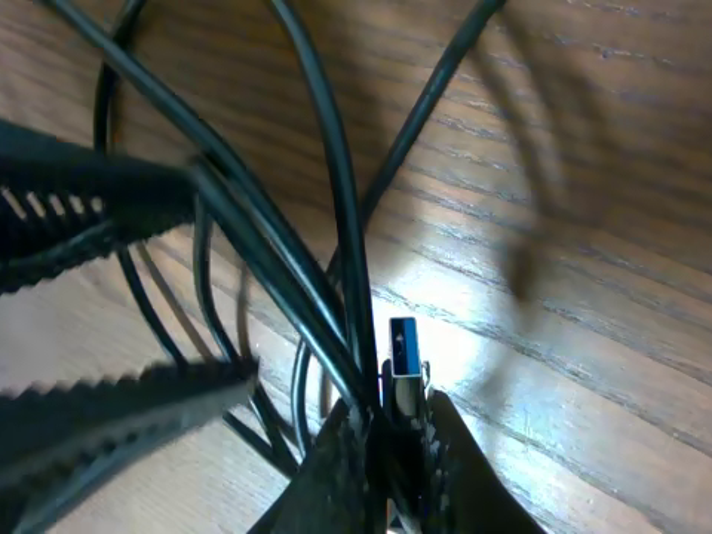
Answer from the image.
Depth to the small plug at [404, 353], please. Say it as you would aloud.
nine centimetres
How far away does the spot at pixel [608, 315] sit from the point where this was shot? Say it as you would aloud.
twelve centimetres
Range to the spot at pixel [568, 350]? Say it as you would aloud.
twelve centimetres
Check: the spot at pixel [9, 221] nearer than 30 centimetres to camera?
yes
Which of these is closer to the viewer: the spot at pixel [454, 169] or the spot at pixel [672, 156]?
the spot at pixel [672, 156]
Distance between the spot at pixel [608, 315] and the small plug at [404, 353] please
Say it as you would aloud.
six centimetres
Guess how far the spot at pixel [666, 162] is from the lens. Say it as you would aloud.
ten centimetres
